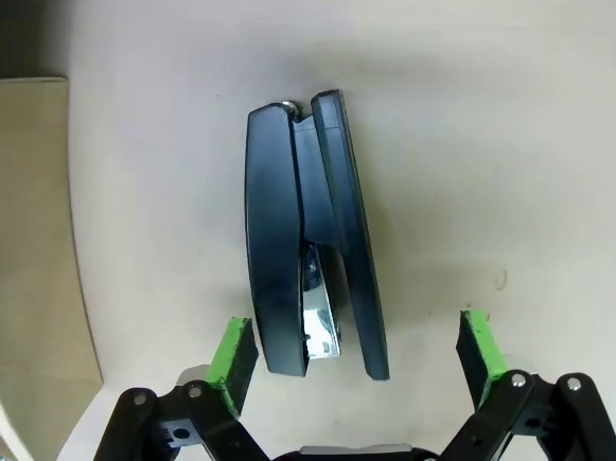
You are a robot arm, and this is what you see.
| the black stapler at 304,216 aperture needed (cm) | 4.5 |
